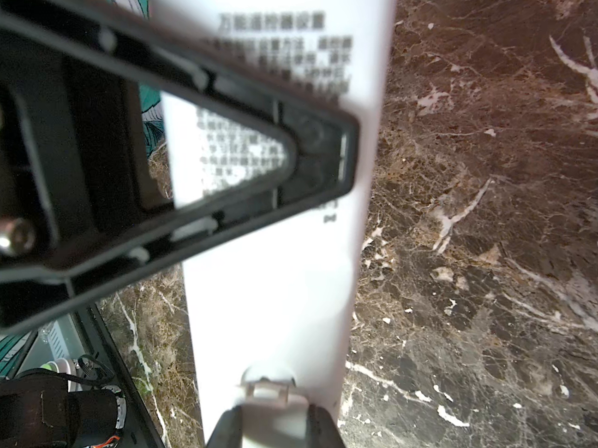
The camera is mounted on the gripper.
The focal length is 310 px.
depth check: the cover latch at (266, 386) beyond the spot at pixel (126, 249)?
yep

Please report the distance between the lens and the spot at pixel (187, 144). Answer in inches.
3 inches

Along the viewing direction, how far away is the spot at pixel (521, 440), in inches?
8 inches

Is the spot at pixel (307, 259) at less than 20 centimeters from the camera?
yep

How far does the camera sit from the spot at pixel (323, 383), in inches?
3 inches

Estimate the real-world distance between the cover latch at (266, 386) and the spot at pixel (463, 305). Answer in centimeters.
22 centimeters

